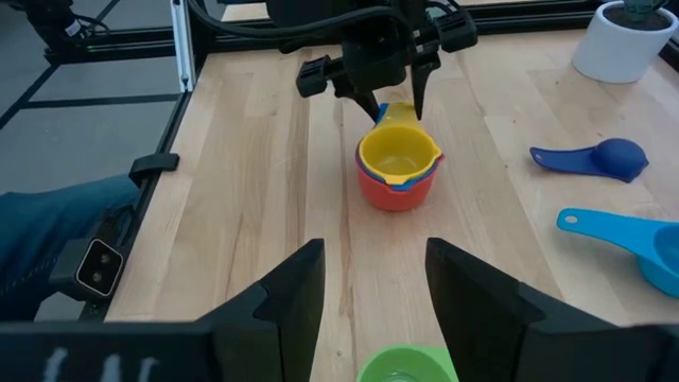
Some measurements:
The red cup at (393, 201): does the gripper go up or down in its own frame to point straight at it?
Down
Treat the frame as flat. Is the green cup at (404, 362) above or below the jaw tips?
Below
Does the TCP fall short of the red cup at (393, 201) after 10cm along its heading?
Yes
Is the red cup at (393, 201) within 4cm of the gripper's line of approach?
No
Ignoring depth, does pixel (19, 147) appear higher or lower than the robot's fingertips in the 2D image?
Higher
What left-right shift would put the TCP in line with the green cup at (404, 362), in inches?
Right 1.5in
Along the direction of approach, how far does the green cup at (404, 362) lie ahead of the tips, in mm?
97mm
